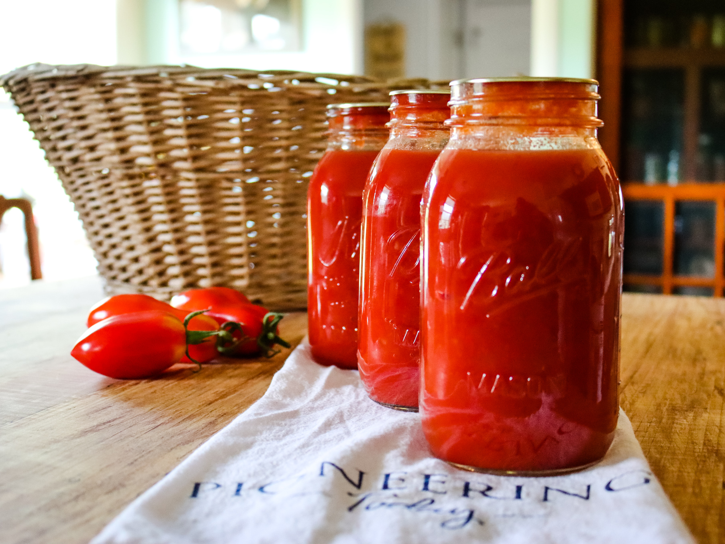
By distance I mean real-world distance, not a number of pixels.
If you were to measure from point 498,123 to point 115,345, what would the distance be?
463 millimetres

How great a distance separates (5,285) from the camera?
4.09 m

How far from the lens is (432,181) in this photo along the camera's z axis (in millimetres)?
528

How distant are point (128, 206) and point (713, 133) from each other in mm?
3040

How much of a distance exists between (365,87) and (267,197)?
0.20m

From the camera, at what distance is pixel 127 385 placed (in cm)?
76

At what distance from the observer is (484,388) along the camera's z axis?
0.51m

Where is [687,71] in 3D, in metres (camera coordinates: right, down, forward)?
(1.47, -0.91, 3.37)

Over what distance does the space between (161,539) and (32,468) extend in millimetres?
174

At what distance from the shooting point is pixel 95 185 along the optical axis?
1.07 m

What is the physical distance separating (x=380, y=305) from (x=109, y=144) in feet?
1.81

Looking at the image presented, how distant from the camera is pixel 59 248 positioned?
15.5ft

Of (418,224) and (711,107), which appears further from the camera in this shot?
(711,107)

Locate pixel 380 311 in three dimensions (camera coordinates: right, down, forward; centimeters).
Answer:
(2, 3, 66)

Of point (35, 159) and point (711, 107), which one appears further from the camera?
point (35, 159)

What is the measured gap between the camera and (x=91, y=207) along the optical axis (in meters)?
1.11

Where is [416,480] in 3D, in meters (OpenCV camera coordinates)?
(0.04, 0.14, 0.49)

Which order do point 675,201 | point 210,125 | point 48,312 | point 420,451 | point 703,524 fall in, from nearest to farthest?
point 703,524
point 420,451
point 210,125
point 48,312
point 675,201

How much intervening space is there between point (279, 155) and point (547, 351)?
0.60 meters

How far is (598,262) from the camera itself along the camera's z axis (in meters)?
0.50

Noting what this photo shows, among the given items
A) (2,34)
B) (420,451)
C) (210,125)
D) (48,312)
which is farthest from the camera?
(2,34)

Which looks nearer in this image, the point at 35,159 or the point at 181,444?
the point at 181,444

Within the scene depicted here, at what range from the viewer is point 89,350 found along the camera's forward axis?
766 mm
